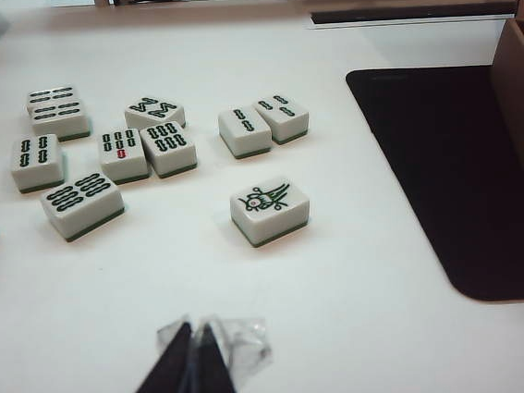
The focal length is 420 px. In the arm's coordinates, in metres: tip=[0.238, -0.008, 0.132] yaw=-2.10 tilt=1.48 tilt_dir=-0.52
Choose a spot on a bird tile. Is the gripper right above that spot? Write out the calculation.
Bird tile: at (270, 211)
Where the gripper would land: below the image
Offset right in the image: about 0.023 m
Offset up in the image: about 0.144 m
Image right, in the arm's axes = (cos(yaw), sin(yaw)) = (cos(-2.10), sin(-2.10)) = (-0.505, -0.863)
Image up, in the arm's axes = (-sin(yaw), cos(yaw)) = (0.863, -0.505)
Move = offset right * image right + offset up * image up = 0.023 * (-0.505, -0.863) + 0.144 * (0.863, -0.505) = (0.113, -0.093) m
Target = tip + move = (0.238, -0.008) + (0.113, -0.093) = (0.351, -0.101) m
Length of the move = sqrt(0.113^2 + (-0.093)^2) = 0.146 m
Lined up (within 0.02 m)? 0.146 >= 0.02, so no
